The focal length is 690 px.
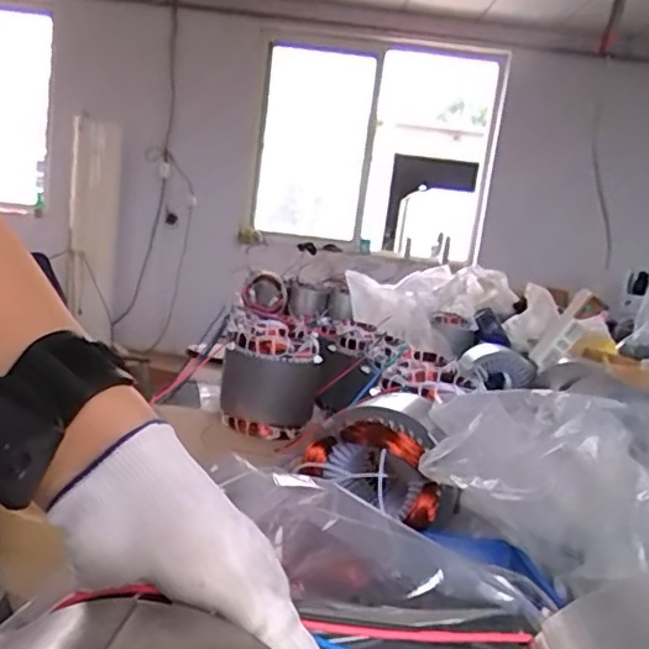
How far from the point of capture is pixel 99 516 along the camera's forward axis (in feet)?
0.835

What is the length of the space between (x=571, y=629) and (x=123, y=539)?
20.7 centimetres

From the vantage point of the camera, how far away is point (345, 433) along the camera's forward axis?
723 mm

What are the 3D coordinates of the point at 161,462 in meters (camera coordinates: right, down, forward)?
(-0.064, 0.054, 0.261)

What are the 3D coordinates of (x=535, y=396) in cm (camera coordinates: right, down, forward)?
(20.0, 7.0, 67.2)

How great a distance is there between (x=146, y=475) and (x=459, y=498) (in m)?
0.513

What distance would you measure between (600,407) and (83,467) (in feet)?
2.343

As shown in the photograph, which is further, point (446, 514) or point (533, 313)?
point (533, 313)

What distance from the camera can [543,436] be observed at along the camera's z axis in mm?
621

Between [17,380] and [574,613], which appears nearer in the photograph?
[17,380]

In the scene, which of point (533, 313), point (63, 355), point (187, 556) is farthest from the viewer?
point (533, 313)

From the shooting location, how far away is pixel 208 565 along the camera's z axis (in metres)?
0.246

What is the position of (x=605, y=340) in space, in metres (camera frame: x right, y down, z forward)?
(0.813, 0.052, 2.091)

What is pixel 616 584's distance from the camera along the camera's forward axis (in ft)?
0.983

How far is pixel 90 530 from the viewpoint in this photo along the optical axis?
257mm

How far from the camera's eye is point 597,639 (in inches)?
12.08

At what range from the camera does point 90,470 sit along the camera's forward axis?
25.4cm

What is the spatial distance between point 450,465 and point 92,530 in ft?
1.191

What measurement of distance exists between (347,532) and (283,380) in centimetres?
66.1

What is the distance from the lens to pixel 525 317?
240.8 centimetres

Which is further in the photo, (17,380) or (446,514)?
(446,514)

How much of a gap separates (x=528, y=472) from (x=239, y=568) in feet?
1.452

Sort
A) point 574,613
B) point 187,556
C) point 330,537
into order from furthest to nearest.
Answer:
point 330,537 → point 574,613 → point 187,556
